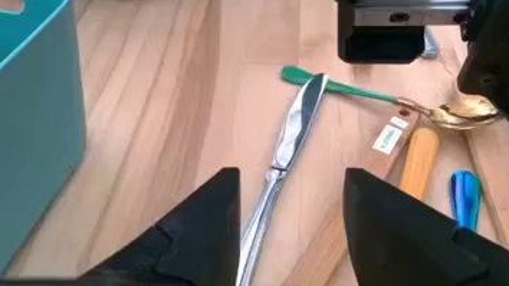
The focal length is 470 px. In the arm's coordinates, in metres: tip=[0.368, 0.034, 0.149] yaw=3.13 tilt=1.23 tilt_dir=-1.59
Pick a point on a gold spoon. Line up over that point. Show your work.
Gold spoon: at (465, 114)
Where the gripper would land: below the image
Offset right in the image ~ 0.138 m
Offset up in the image ~ 0.174 m
Image right, in the arm's axes = (cos(yaw), sin(yaw)) = (cos(3.13), sin(3.13)) = (-1.000, 0.012)
Image up, in the arm's axes = (-sin(yaw), cos(yaw)) = (-0.012, -1.000)
Move = offset right * image right + offset up * image up = 0.138 * (-1.000, 0.012) + 0.174 * (-0.012, -1.000) = (-0.140, -0.172) m
New position = tip + move = (0.368, 0.034) + (-0.140, -0.172) = (0.228, -0.138) m
Length of the move = sqrt((-0.140)**2 + (-0.172)**2) = 0.222 m
Lined up before the move (within 0.02 m)? 0.222 >= 0.02, so no
